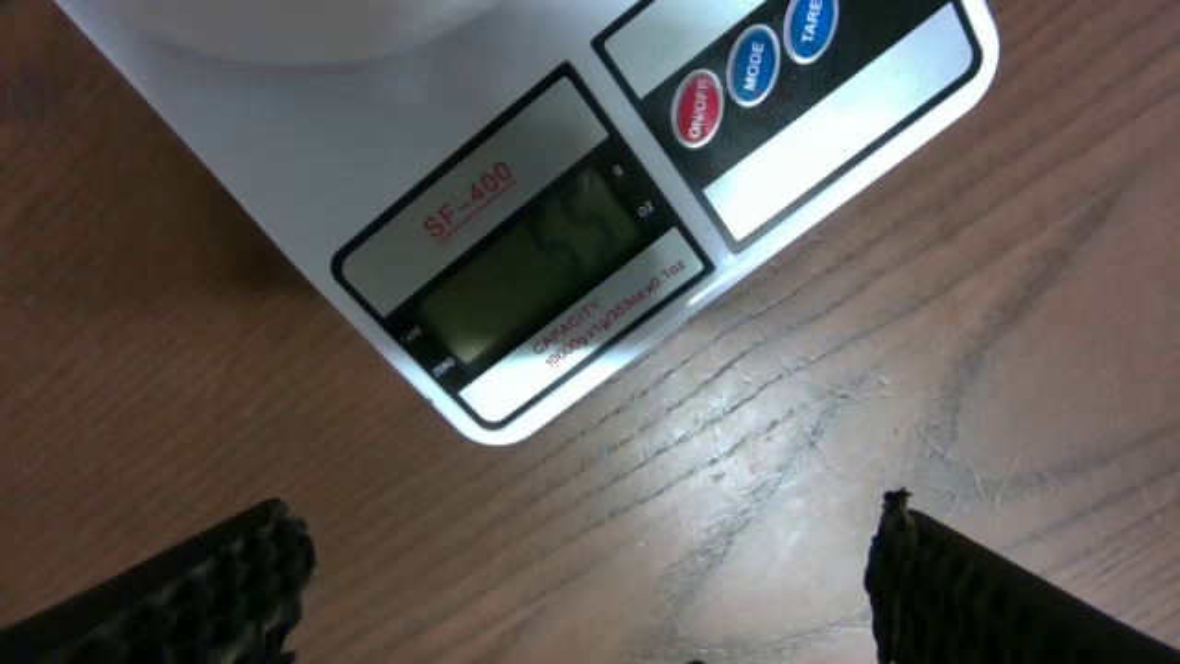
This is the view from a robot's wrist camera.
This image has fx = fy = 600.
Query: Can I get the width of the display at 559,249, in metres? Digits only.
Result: 0.02
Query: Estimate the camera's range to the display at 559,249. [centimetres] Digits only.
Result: 14
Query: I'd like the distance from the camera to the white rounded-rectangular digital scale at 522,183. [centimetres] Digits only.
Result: 13
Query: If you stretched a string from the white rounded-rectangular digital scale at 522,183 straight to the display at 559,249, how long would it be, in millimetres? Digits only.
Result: 17
